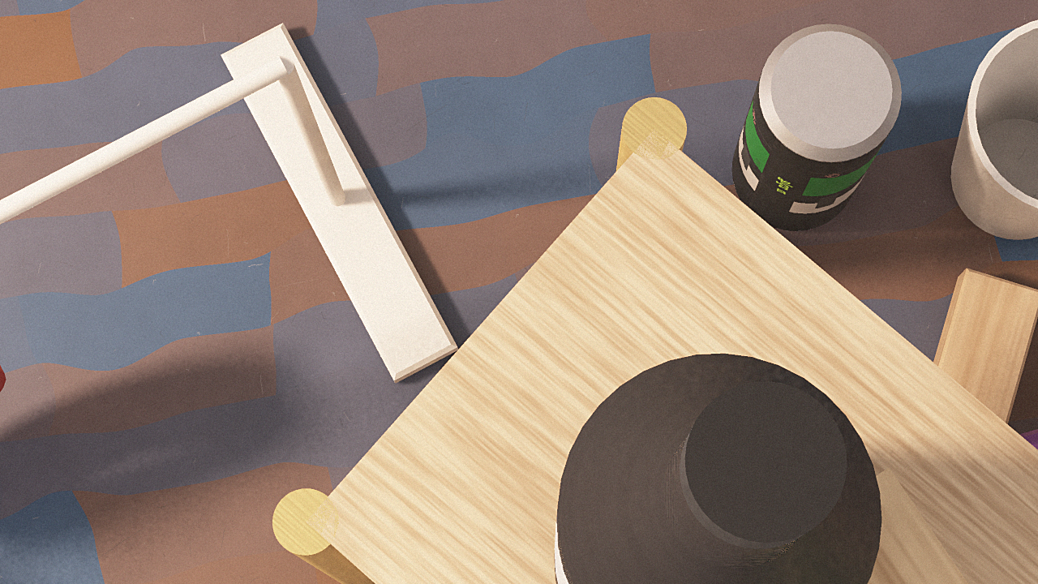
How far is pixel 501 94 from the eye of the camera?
0.99 meters

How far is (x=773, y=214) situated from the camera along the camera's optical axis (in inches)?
37.58

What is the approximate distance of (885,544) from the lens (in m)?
0.70

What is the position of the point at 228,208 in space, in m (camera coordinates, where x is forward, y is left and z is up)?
(0.984, 0.124, 0.036)

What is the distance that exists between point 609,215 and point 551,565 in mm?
114

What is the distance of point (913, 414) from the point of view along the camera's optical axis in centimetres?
73.0

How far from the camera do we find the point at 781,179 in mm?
898

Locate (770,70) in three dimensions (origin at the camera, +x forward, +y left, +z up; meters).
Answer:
(0.855, -0.094, 0.082)

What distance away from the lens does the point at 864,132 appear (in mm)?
849

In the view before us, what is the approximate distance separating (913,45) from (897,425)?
308mm

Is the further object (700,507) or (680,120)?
(680,120)

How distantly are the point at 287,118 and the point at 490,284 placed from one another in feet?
0.36

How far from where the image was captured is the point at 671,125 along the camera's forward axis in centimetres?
74.8

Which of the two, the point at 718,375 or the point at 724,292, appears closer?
the point at 718,375

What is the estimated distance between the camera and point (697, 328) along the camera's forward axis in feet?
2.41

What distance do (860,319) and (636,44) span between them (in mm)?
290

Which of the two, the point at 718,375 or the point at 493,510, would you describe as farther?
the point at 493,510
